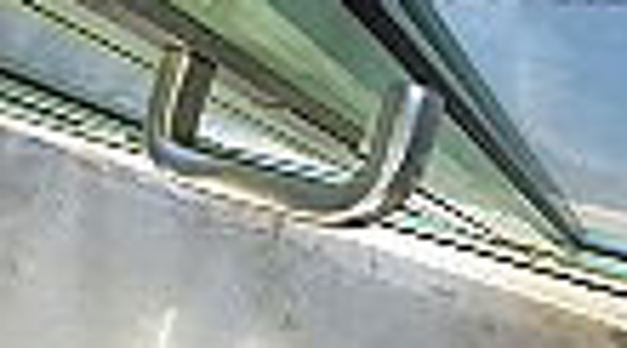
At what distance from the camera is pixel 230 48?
230 millimetres

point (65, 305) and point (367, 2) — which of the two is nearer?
point (367, 2)

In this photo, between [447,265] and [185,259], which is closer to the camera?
[447,265]

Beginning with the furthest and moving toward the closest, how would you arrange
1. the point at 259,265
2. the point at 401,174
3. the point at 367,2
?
the point at 259,265, the point at 367,2, the point at 401,174

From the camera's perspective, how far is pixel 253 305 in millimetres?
1487

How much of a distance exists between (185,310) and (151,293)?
0.177 meters

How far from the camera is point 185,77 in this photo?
0.738 ft

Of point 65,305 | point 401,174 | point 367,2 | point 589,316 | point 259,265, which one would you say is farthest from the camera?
point 65,305

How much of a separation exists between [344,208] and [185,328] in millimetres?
1578

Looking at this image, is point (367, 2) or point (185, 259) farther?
point (185, 259)

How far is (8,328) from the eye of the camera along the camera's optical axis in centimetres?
214.3

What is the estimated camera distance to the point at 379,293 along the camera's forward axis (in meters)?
1.275

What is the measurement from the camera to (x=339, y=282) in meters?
1.348

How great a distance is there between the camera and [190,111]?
0.223 metres

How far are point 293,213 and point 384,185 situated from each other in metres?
0.053

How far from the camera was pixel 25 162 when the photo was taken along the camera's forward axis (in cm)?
238.9

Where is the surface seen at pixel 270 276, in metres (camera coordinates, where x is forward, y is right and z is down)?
(1.478, -0.122, 0.296)

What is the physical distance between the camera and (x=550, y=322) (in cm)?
104.2

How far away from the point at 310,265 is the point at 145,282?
0.674 meters

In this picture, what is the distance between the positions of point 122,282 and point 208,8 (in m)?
1.799

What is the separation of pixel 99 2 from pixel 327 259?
123.2 cm

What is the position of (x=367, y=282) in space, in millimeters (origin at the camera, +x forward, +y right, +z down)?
(1300, 138, 277)

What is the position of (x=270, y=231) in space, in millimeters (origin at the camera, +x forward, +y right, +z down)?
(1516, -125, 169)
